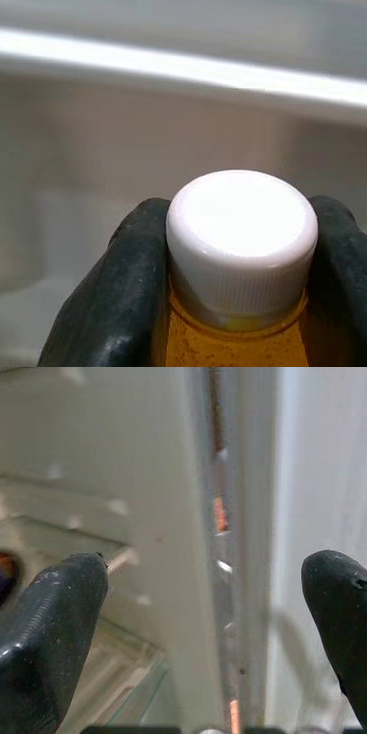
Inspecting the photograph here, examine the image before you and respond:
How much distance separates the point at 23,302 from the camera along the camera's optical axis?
0.302 m

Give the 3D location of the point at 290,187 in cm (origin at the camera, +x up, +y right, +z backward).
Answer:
(-0.1, 2.2, -8.1)

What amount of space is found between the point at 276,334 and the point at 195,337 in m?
0.015

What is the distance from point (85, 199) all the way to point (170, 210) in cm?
21.5

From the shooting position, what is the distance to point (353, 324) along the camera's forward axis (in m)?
0.059

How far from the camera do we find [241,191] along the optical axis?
80mm

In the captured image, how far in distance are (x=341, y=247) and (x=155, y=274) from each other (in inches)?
1.28

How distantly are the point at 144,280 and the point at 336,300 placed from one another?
3.2 centimetres

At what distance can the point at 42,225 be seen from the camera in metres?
0.298

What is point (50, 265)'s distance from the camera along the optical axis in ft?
1.033

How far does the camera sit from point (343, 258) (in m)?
0.067

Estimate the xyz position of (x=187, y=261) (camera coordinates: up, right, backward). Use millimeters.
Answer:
(-14, 1, -70)

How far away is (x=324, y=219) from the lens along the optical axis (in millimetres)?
78

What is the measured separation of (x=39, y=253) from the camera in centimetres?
31.0

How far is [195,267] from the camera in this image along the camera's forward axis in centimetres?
6.9

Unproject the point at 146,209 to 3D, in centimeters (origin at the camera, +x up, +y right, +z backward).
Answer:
(-0.5, -0.8, -8.4)
